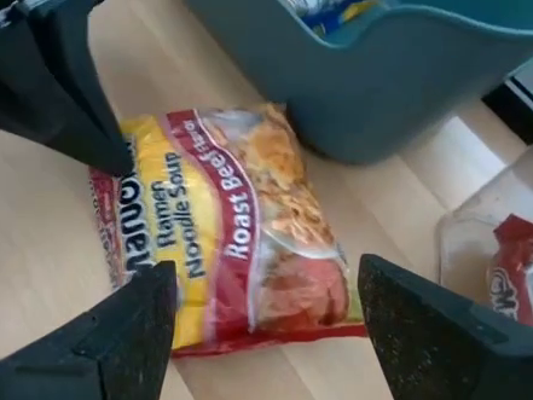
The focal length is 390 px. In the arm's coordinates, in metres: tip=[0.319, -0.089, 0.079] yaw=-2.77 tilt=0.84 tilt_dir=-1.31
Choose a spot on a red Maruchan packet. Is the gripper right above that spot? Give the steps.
Red Maruchan packet: at (213, 209)
Where the gripper would land: (236, 325)
Error right in the image ≈ -0.011 m
Error up in the image ≈ 0.048 m
Image right, in the arm's axes = (cos(yaw), sin(yaw)) = (cos(-2.77), sin(-2.77)) = (-0.932, -0.363)
Image up, in the arm's axes = (-sin(yaw), cos(yaw)) = (0.363, -0.932)
Move = error right × image right + error up × image up = -0.011 × (-0.932, -0.363) + 0.048 × (0.363, -0.932) = (0.028, -0.041) m
Target = tip + move = (0.319, -0.089) + (0.028, -0.041) = (0.347, -0.130) m
Length of the move = √(0.028² + (-0.041)²) = 0.050 m
Lined up (within 0.02 m)? 0.050 ≥ 0.02, so no
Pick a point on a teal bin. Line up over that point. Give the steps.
Teal bin: at (369, 82)
Where the gripper would land: (236, 325)
Error right in the image ≈ 0.060 m
Error up in the image ≈ 0.110 m
Image right, in the arm's axes = (cos(yaw), sin(yaw)) = (cos(-2.77), sin(-2.77)) = (-0.932, -0.363)
Image up, in the arm's axes = (-sin(yaw), cos(yaw)) = (0.363, -0.932)
Move = error right × image right + error up × image up = 0.060 × (-0.932, -0.363) + 0.110 × (0.363, -0.932) = (-0.016, -0.124) m
Target = tip + move = (0.319, -0.089) + (-0.016, -0.124) = (0.303, -0.213) m
Length of the move = √((-0.016)² + (-0.124)²) = 0.125 m
Lined up before moving (within 0.02 m)? 0.125 ≥ 0.02, so no
